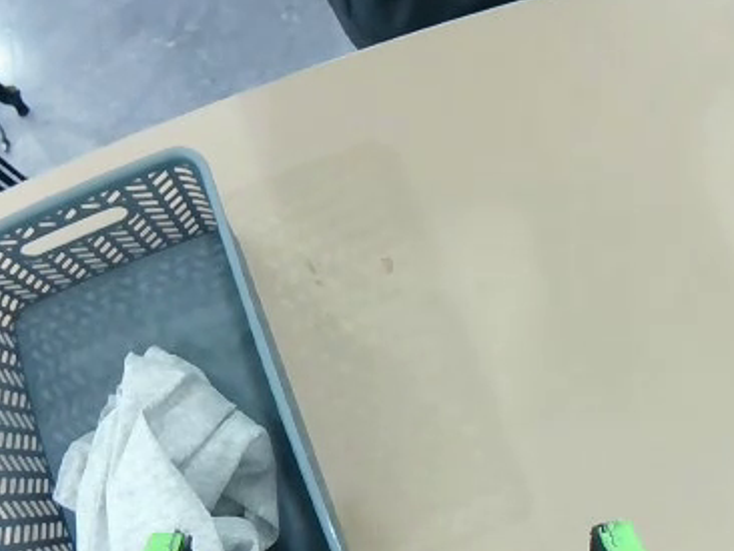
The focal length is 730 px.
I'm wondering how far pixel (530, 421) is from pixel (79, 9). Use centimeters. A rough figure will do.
Around 168 centimeters, point to point.
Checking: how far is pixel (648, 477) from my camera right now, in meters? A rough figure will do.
Estimated at 0.50 meters.
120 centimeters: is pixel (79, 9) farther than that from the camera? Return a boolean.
True
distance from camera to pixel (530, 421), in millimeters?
Looks like 515 millimeters.
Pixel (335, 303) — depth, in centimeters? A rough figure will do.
I'd say 55 centimeters.
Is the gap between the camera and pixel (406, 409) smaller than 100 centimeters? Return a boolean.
True
